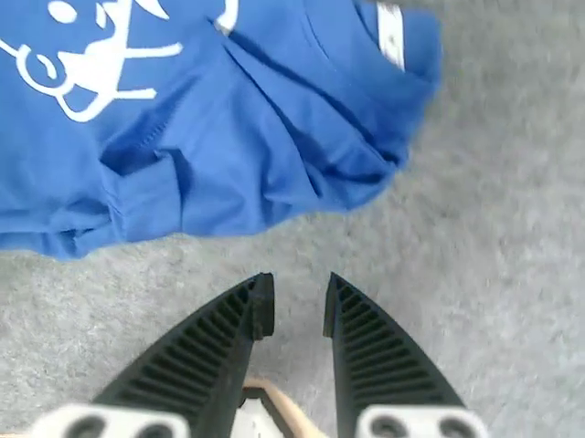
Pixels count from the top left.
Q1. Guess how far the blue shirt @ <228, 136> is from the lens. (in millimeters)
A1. Looks like 211 mm.

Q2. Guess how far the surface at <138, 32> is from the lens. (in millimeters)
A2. Looks like 202 mm.

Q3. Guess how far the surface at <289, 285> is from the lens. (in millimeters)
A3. Looks like 254 mm.

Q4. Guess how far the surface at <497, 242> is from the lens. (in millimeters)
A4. Looks like 248 mm.

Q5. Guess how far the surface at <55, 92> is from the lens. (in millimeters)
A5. Looks like 211 mm.

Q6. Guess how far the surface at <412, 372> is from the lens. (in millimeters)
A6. Looks like 90 mm.

